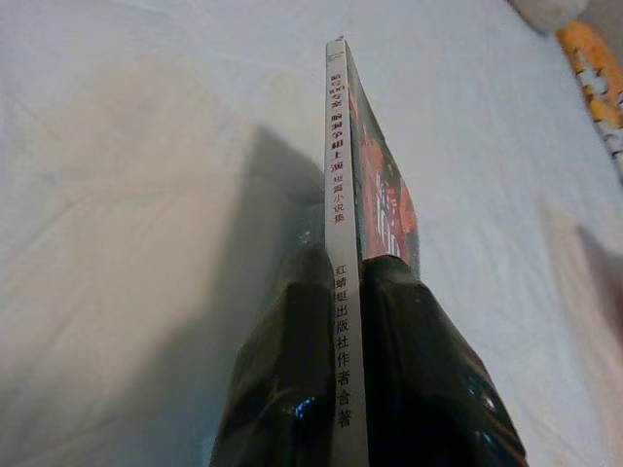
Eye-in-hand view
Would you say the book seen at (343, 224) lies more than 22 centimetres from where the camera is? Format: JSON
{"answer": false}
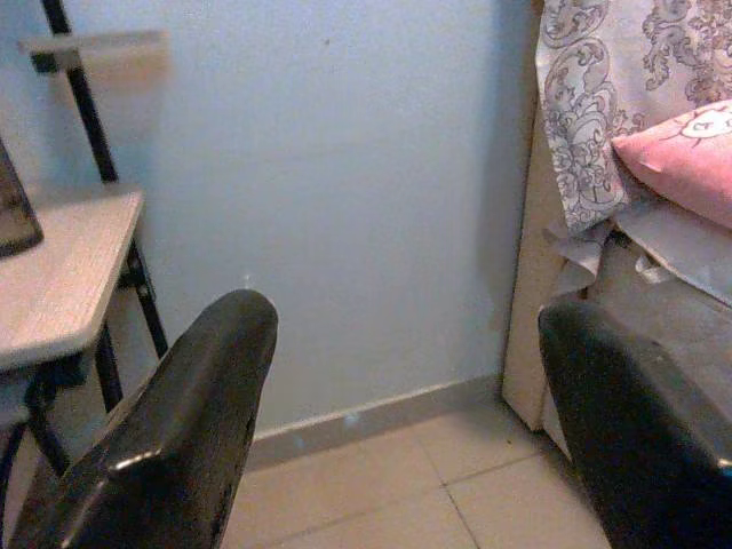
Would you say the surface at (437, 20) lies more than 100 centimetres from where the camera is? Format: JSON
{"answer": false}
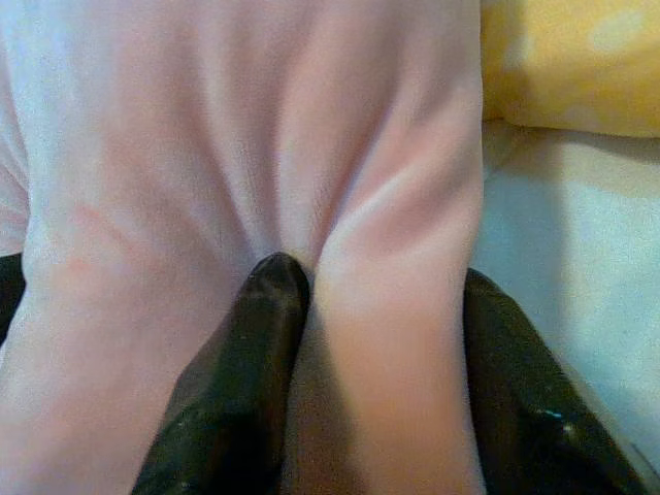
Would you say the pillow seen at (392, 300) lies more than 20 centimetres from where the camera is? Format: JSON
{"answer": false}
